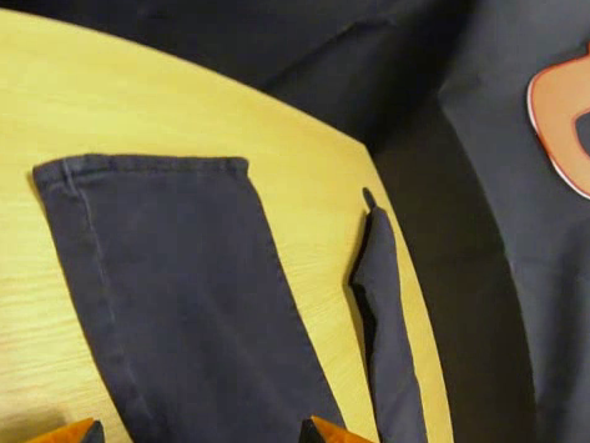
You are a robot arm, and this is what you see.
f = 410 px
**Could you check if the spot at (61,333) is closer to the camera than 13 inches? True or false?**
true

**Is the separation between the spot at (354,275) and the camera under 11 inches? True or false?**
false

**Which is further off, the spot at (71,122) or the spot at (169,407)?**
the spot at (71,122)

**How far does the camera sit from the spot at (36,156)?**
~6.9 inches

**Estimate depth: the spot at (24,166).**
~6.5 inches

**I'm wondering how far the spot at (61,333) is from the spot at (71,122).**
~5.6 inches

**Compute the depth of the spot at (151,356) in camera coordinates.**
~7.0 inches

